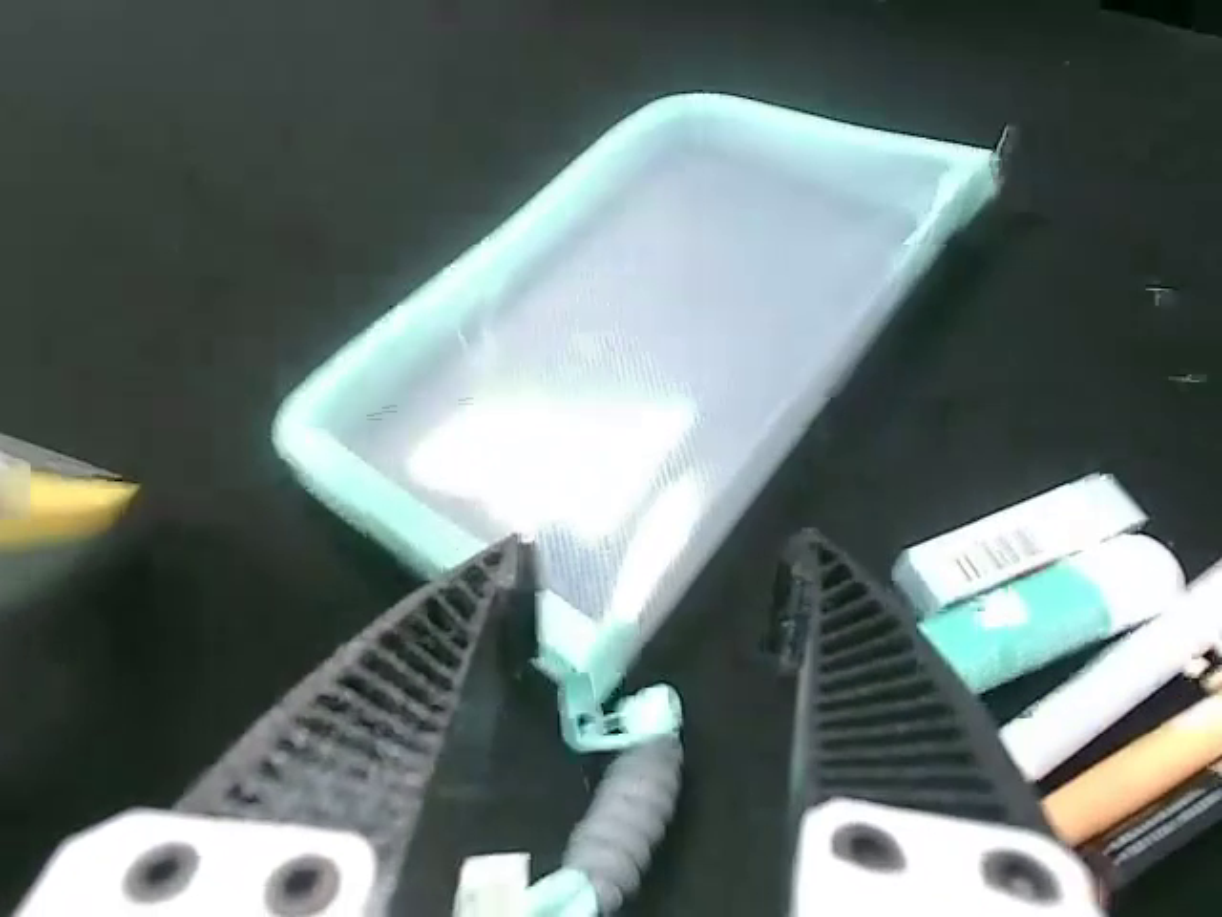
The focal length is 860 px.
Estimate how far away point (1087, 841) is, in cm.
18.5
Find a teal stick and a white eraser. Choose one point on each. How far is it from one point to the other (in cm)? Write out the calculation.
Teal stick: pixel (1051, 602), depth ≈ 20.7 cm
White eraser: pixel (1022, 541), depth ≈ 21.9 cm
Offset across the image ≈ 1.3 cm
Depth offset = 21.9 - 20.7 = 1.2 cm
Total distance = √(offset across the image² + depth offset²) = √(1.3² + 1.2²) = 1.8 cm
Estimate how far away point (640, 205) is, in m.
0.315
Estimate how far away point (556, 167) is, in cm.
34.0
